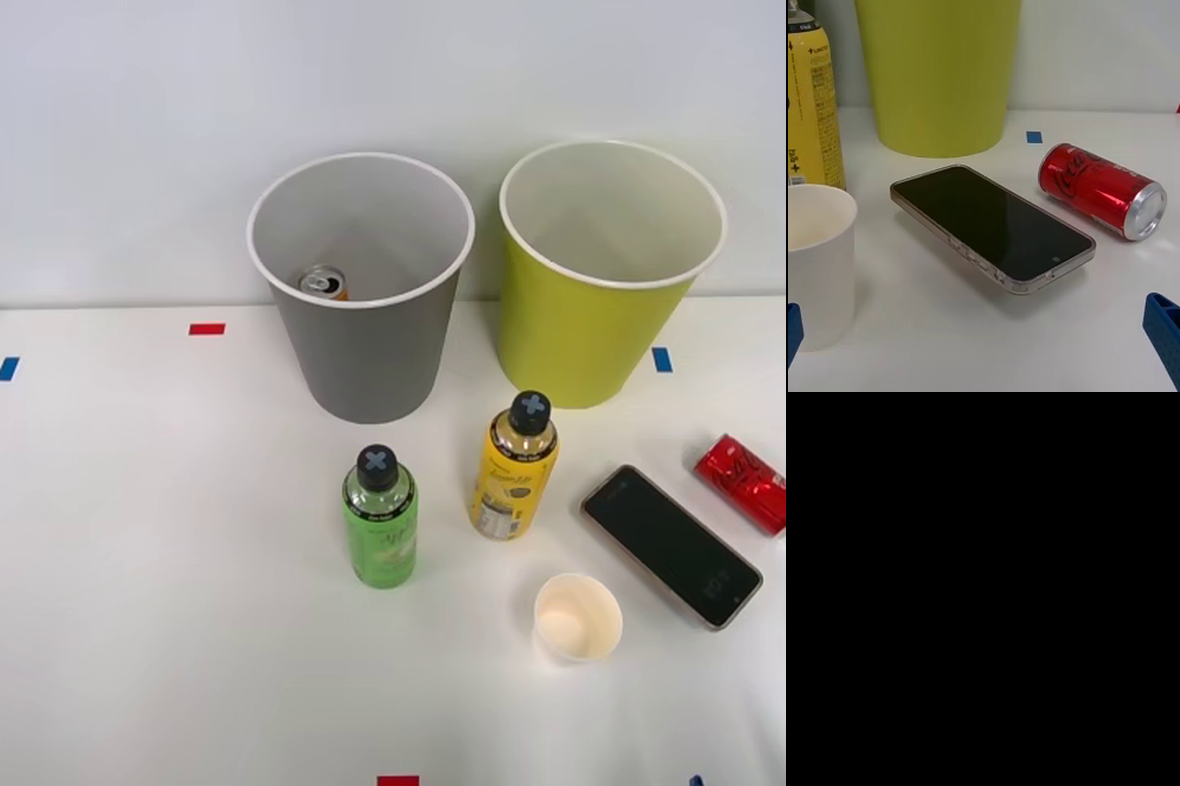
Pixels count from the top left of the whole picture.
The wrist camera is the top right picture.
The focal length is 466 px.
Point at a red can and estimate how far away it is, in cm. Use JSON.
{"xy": [1103, 190], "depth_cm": 38.5}
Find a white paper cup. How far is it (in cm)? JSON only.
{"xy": [796, 260], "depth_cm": 23.9}
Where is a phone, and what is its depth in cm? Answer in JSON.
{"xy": [994, 226], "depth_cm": 33.9}
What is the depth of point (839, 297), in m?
0.273
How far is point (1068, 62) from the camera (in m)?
0.650
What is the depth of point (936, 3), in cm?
44.3
